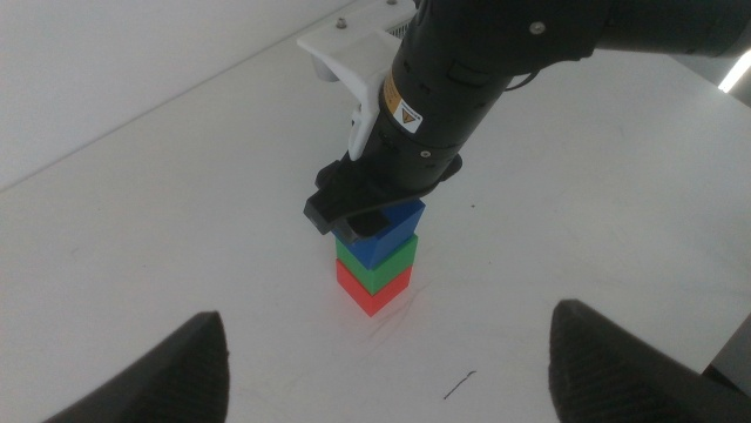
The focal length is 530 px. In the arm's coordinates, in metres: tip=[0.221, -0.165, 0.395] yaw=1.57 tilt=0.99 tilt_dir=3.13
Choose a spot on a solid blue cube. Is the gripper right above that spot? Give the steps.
Solid blue cube: at (371, 250)
Where the gripper would land: below the picture
Error right in the picture ≈ -0.007 m
Error up in the picture ≈ 0.164 m
Picture right, in the arm's axes = (cos(yaw), sin(yaw)) = (cos(1.57), sin(1.57)) = (0.001, 1.000)
Picture up, in the arm's axes = (-sin(yaw), cos(yaw)) = (-1.000, 0.001)
Move = error right × picture right + error up × picture up = -0.007 × (0.001, 1.000) + 0.164 × (-1.000, 0.001) = (-0.164, -0.007) m
New position = tip + move = (0.221, -0.165) + (-0.164, -0.007) = (0.057, -0.172) m
Length of the move = √((-0.164)² + (-0.007)²) = 0.164 m
Lined up (within 0.02 m)? 0.164 ≥ 0.02, so no
